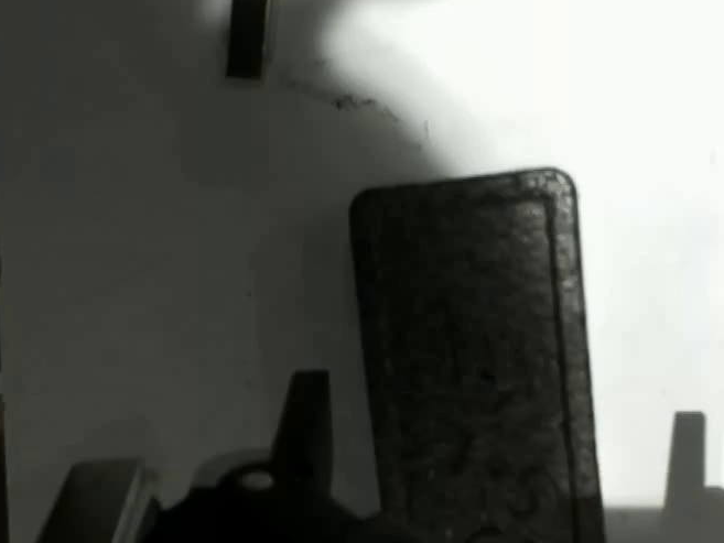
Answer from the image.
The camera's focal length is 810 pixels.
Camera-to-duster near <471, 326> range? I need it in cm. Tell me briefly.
Looks like 18.6 cm.
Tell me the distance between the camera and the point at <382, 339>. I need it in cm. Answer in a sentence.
It's roughly 19.0 cm from the lens.
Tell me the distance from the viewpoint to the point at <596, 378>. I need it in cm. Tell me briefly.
About 19.6 cm from the camera.
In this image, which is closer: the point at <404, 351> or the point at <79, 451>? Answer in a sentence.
It's the point at <404, 351>.
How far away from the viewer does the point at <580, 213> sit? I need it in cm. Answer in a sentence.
I'd say 19.7 cm.
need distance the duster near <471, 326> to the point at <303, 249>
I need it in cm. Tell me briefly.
Somewhere around 5.1 cm.
